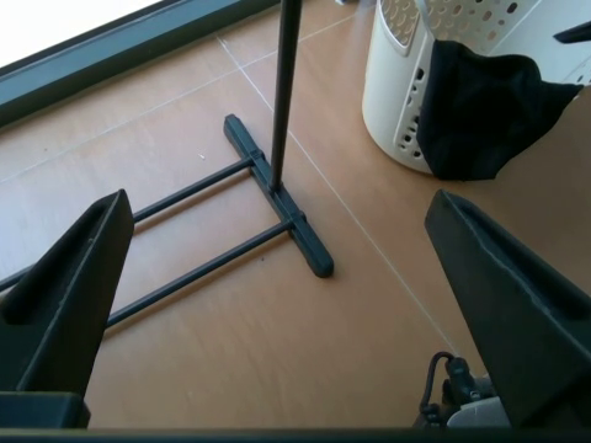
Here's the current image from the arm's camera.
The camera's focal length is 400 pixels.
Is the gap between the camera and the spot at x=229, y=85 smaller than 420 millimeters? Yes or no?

No.

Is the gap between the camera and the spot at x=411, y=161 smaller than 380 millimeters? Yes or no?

No.

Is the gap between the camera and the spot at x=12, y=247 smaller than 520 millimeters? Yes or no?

No.

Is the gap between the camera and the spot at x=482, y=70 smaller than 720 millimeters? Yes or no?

Yes.

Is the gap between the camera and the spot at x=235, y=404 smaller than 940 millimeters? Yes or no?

Yes.

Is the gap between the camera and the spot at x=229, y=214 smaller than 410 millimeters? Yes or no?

No.

